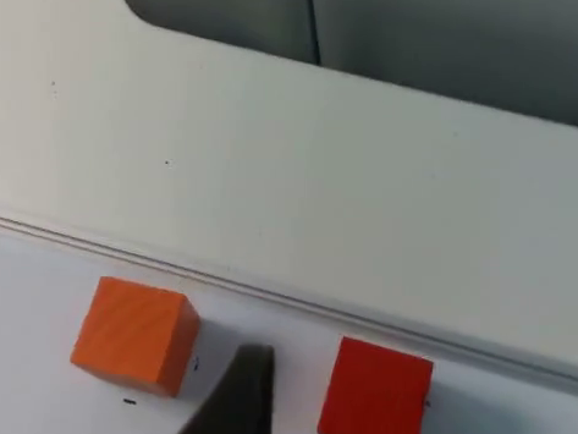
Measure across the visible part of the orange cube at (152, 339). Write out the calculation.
Actual size ≈ 6.3 cm
Opposite edges: (84, 319), (191, 351)
Size in pixels = √((191 - 84)² + (351 - 319)²) = 112 px
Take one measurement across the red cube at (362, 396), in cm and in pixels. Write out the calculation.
Actual size ≈ 4.6 cm
Opposite edges: (329, 387), (421, 412)
Size in pixels = √((421 - 329)² + (412 - 387)²) = 95 px
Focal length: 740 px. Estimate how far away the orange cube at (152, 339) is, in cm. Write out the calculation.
Distance from the camera = focal length · actual size / size in pixels = 740 · 6.3 / 112 = 41.6 cm
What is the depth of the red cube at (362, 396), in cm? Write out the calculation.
Distance from the camera = focal length · actual size / size in pixels = 740 · 4.6 / 95 = 35.8 cm
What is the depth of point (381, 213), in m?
0.469
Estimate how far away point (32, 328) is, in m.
0.452
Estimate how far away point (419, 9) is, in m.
0.521
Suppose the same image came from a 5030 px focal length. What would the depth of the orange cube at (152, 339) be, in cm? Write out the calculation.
Distance from the camera = focal length · actual size / size in pixels = 5030 · 6.3 / 112 = 282.9 cm
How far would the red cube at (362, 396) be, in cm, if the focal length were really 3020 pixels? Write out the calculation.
Distance from the camera = focal length · actual size / size in pixels = 3020 · 4.6 / 95 = 146.2 cm
